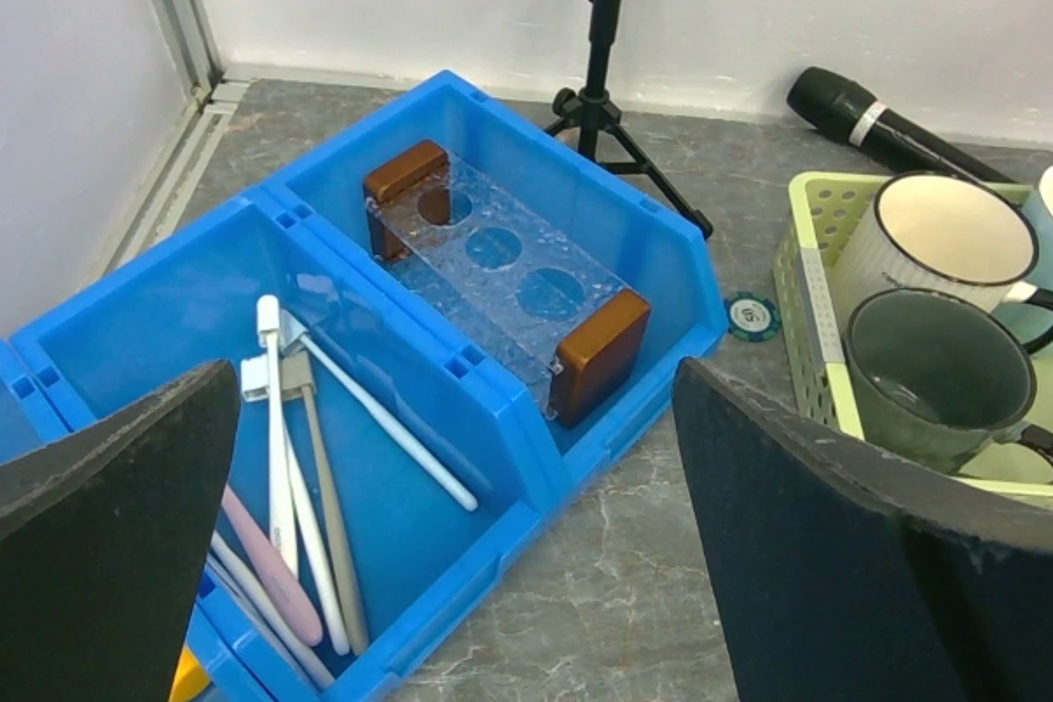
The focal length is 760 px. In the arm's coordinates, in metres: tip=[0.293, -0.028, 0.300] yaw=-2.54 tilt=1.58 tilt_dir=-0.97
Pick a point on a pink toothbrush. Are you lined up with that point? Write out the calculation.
Pink toothbrush: at (285, 592)
Going straight down, the gripper lands at: (459, 695)
Error right in the picture ≈ -0.088 m
Error up in the picture ≈ 0.045 m
Picture right, in the arm's axes = (cos(yaw), sin(yaw)) = (cos(-2.54), sin(-2.54)) = (-0.824, -0.566)
Picture up, in the arm's axes = (-sin(yaw), cos(yaw)) = (0.566, -0.824)
Move = error right * picture right + error up * picture up = -0.088 * (-0.824, -0.566) + 0.045 * (0.566, -0.824) = (0.098, 0.013) m
New position = tip + move = (0.293, -0.028) + (0.098, 0.013) = (0.391, -0.015) m
Length of the move = sqrt(0.098^2 + 0.013^2) = 0.099 m
Lined up (within 0.02 m)? 0.099 >= 0.02, so no
